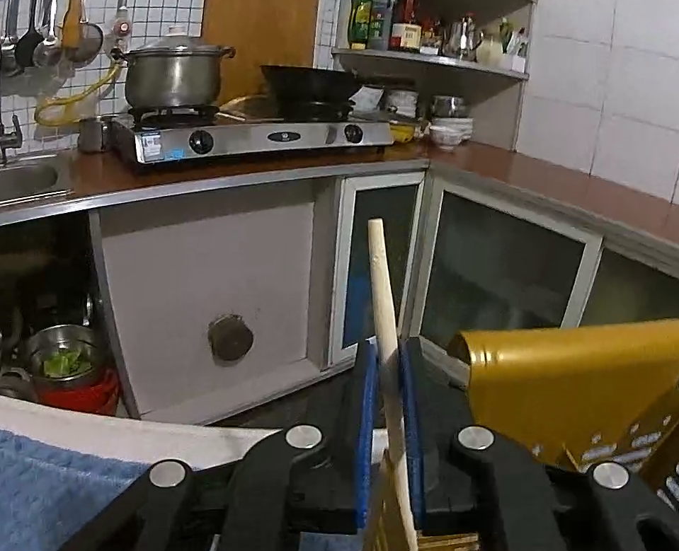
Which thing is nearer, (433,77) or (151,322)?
(151,322)

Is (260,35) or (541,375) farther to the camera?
(260,35)

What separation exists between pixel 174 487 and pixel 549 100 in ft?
5.571

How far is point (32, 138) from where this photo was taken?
0.968 meters

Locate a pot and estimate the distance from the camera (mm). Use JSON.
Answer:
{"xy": [173, 72], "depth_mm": 862}

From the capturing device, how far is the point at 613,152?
1.257 meters

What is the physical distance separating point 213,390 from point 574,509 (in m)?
1.196

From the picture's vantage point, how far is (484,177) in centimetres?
107.6

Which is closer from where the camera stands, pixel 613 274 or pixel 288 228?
pixel 613 274

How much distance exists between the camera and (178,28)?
3.707ft

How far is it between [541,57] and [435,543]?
168.3 cm

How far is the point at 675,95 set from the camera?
101.9cm

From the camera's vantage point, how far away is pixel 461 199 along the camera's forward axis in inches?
46.00

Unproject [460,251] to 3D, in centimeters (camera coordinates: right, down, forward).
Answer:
(34.9, -6.8, 123.2)

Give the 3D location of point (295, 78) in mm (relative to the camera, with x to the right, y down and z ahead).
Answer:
(-125, -515, 1070)

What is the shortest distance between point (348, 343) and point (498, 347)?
1.226 meters

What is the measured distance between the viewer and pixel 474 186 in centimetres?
110.7

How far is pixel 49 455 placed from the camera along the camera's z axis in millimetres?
231

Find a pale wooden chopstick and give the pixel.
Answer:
[382,284]
